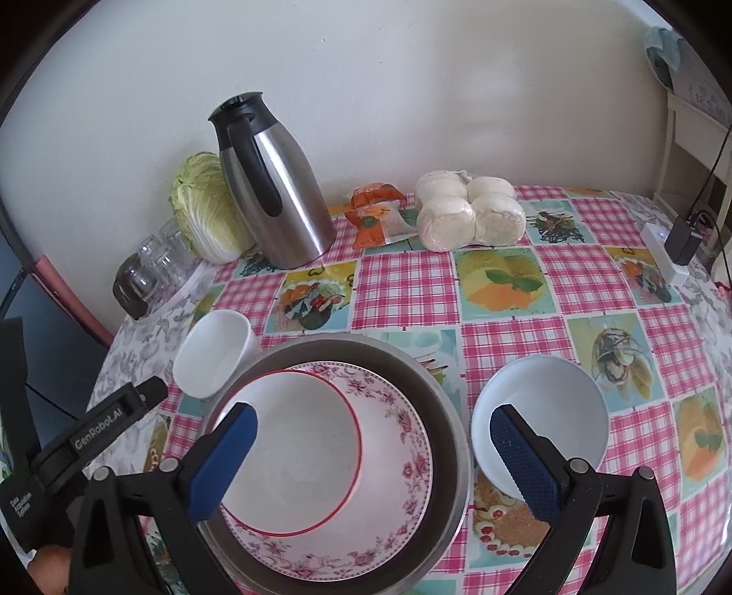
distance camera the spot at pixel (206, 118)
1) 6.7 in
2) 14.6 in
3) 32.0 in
2) 14.6 in
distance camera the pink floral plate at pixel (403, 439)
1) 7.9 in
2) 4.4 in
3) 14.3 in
1) 7.9 in
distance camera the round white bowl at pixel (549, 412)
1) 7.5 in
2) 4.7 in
1) 7.5 in
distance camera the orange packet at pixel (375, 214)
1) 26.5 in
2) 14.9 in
2) 14.9 in
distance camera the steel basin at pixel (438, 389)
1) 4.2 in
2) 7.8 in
2) 7.8 in
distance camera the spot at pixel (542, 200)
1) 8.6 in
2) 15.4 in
2) 15.4 in
